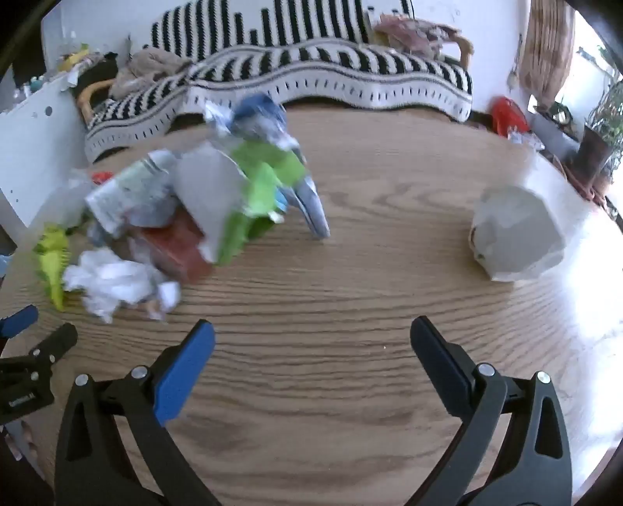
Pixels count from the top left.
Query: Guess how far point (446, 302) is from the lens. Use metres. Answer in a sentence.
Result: Looking through the camera, point (446, 302) is about 0.163 m away.
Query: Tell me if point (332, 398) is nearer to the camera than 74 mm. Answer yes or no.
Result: no
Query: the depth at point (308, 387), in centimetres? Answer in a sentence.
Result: Relative to the camera, point (308, 387) sits at a depth of 13.4 cm.
